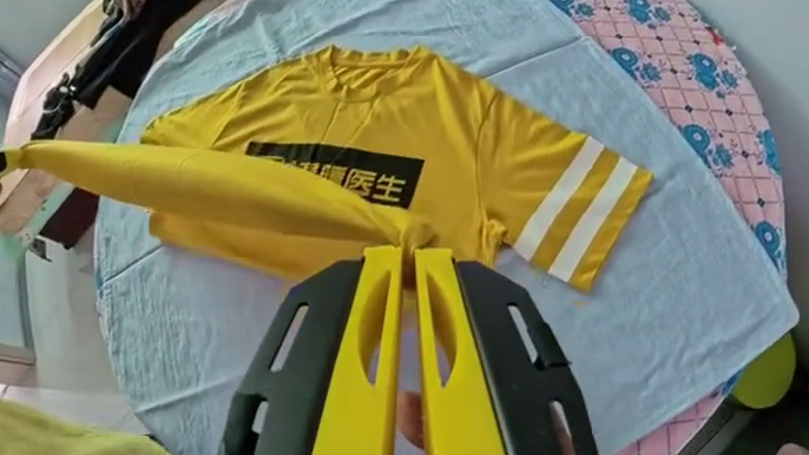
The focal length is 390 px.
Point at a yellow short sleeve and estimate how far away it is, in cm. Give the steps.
Position in the image: (555, 195)
Opposite edges: (477, 151), (620, 234)
Size in pixels = sqrt((620 - 477)**2 + (234 - 151)**2) = 165 px
True size ~ 24.2 cm
Distance from the camera = focal length * true size / size in pixels = 390 * 24.2 / 165 = 57.2 cm
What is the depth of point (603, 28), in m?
0.618
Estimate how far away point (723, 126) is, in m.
0.522
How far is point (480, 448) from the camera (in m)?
0.065
